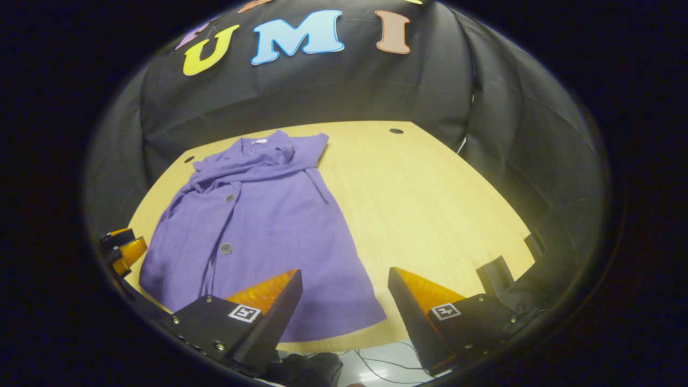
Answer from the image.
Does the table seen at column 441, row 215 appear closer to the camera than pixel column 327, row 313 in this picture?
No
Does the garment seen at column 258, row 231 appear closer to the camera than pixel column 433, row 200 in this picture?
Yes
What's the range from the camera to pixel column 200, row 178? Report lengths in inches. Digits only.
12.2
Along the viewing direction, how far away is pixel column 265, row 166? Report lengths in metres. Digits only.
0.377
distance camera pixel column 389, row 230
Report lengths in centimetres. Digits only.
26.4
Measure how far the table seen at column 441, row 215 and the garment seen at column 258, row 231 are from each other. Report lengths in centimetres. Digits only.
32.1
